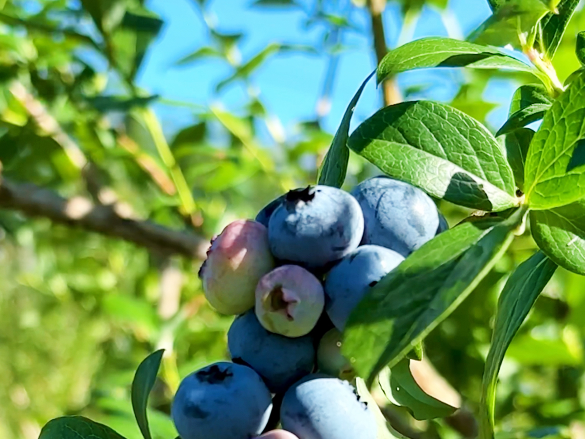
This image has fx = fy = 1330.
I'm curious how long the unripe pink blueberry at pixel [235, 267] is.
1.5 centimetres.
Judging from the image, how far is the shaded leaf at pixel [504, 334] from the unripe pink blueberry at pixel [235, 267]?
4.3 centimetres.
